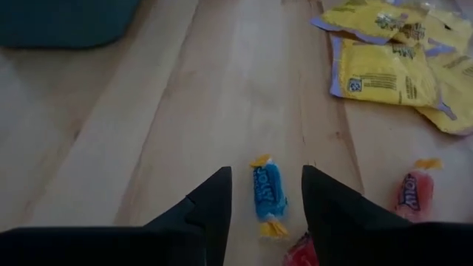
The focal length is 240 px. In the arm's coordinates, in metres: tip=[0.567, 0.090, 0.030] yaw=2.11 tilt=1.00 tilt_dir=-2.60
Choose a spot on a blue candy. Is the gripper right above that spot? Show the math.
Blue candy: pixel (267, 193)
Where the gripper would land: (258, 195)
Gap right in the image ≈ 0.004 m
Gap up in the image ≈ 0.000 m
Image right, in the arm's axes = (cos(yaw), sin(yaw)) = (cos(2.11), sin(2.11)) = (-0.513, 0.858)
Image up, in the arm's axes = (-sin(yaw), cos(yaw)) = (-0.858, -0.513)
Move = gap right × image right + gap up × image up = 0.004 × (-0.513, 0.858) + 0.000 × (-0.858, -0.513) = (-0.002, 0.003) m
Goal = tip + move = (0.567, 0.090) + (-0.002, 0.003) = (0.565, 0.093) m
Distance to move = √((-0.002)² + 0.003²) = 0.004 m
Lined up (within 0.02 m)? 0.004 < 0.02, so yes
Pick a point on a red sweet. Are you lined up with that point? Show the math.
Red sweet: pixel (304, 253)
Where the gripper would land: (258, 195)
Gap right in the image ≈ 0.020 m
Gap up in the image ≈ -0.028 m
Image right, in the arm's axes = (cos(yaw), sin(yaw)) = (cos(2.11), sin(2.11)) = (-0.513, 0.858)
Image up, in the arm's axes = (-sin(yaw), cos(yaw)) = (-0.858, -0.513)
Move = gap right × image right + gap up × image up = 0.020 × (-0.513, 0.858) + (-0.028) × (-0.858, -0.513) = (0.014, 0.032) m
Goal = tip + move = (0.567, 0.090) + (0.014, 0.032) = (0.581, 0.122) m
Distance to move = √(0.014² + 0.032²) = 0.035 m
Lined up (within 0.02 m)? 0.035 ≥ 0.02, so no
